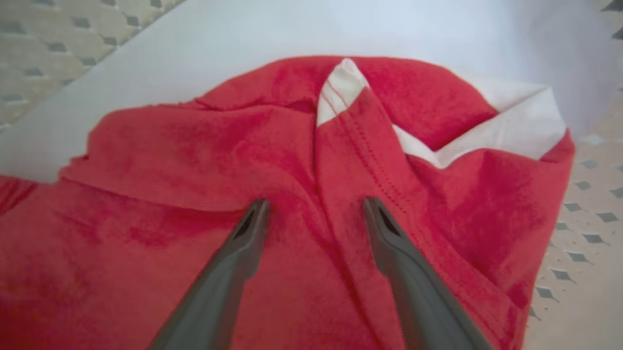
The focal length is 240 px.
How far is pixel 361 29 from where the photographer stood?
0.12 m
